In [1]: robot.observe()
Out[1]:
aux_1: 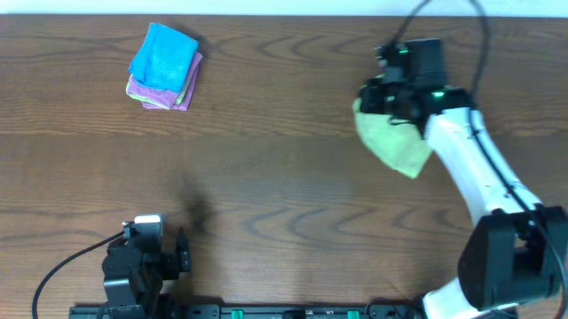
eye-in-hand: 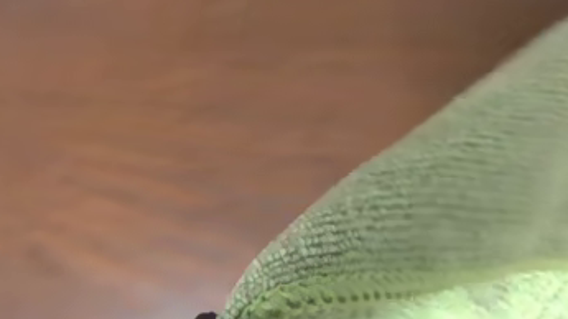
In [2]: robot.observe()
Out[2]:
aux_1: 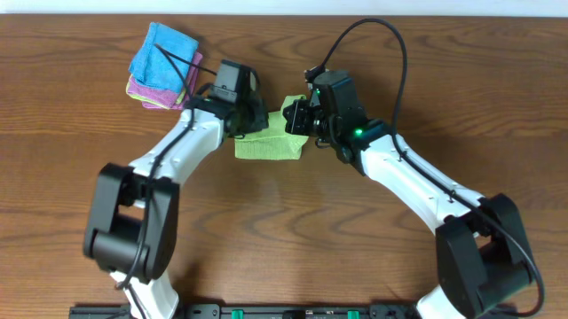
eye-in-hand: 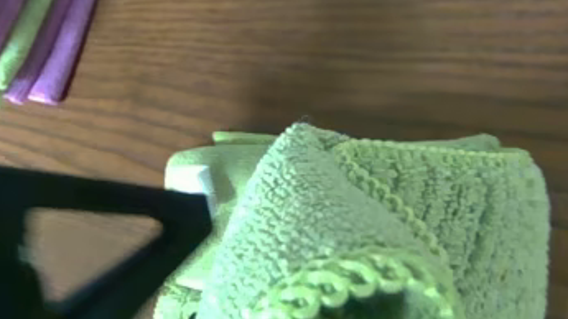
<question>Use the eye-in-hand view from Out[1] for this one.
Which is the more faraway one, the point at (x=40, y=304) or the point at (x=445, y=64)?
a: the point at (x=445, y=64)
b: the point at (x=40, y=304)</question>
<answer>b</answer>
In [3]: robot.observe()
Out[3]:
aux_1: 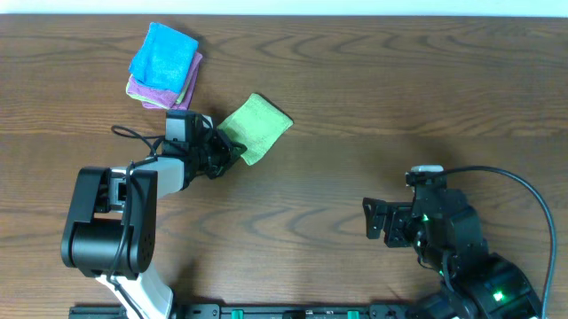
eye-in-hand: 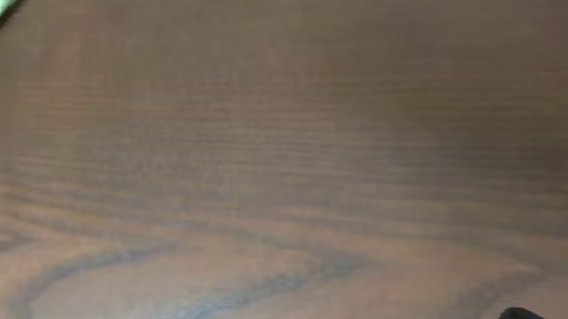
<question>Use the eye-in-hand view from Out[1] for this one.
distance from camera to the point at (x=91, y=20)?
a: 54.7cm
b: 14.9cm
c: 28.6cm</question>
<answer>c</answer>
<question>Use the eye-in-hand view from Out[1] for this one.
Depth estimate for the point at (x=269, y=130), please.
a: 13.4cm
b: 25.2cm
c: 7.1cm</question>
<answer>b</answer>
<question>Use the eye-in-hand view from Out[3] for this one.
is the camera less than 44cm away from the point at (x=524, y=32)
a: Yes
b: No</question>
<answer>a</answer>
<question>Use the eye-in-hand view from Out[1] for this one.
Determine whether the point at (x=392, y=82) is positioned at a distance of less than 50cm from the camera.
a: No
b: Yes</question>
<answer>b</answer>
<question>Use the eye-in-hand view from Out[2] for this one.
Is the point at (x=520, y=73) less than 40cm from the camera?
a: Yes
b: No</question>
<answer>a</answer>
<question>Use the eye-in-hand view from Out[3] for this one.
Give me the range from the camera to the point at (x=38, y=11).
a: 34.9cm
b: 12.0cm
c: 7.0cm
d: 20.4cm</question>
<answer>a</answer>
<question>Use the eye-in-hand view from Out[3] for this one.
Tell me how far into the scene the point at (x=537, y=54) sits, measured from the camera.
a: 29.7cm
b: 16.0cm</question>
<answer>a</answer>
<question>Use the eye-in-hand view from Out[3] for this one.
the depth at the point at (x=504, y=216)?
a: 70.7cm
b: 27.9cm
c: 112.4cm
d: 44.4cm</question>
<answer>b</answer>
